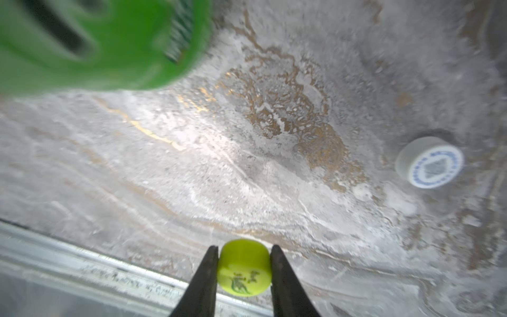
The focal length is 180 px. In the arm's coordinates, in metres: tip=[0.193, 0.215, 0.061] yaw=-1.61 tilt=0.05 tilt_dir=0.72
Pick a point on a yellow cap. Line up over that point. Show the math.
Yellow cap: at (244, 268)
Spot straight below the gripper: (246, 256)
Error right in the picture: about -0.001 m
Error up in the picture: about 0.008 m (measured in the arm's xy plane; from this camera angle, the point appears below the landing spot)
Picture right, in the arm's axes = (cos(yaw), sin(yaw)) = (cos(-1.61), sin(-1.61)) = (-0.039, -0.999)
Picture up, in the arm's axes = (-sin(yaw), cos(yaw)) = (0.999, -0.039)
Move = error right * picture right + error up * picture up = -0.001 * (-0.039, -0.999) + 0.008 * (0.999, -0.039) = (0.008, 0.001) m
New position = tip + move = (0.193, 0.215) + (0.008, 0.001) = (0.201, 0.216) m
Distance to move = sqrt(0.008^2 + 0.001^2) = 0.008 m
Lined up before the move (within 0.02 m)? 0.008 < 0.02, so yes
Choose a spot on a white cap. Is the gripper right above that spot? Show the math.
White cap: at (431, 162)
Spot straight below the gripper: (246, 256)
Error right in the picture: about 0.112 m
Error up in the picture: about 0.037 m
Picture right, in the arm's axes = (cos(yaw), sin(yaw)) = (cos(-1.61), sin(-1.61)) = (-0.039, -0.999)
Picture up, in the arm's axes = (-sin(yaw), cos(yaw)) = (0.999, -0.039)
Move = error right * picture right + error up * picture up = 0.112 * (-0.039, -0.999) + 0.037 * (0.999, -0.039) = (0.033, -0.113) m
New position = tip + move = (0.193, 0.215) + (0.033, -0.113) = (0.226, 0.102) m
Distance to move = sqrt(0.033^2 + (-0.113)^2) = 0.118 m
Lined up (within 0.02 m)? 0.118 >= 0.02, so no
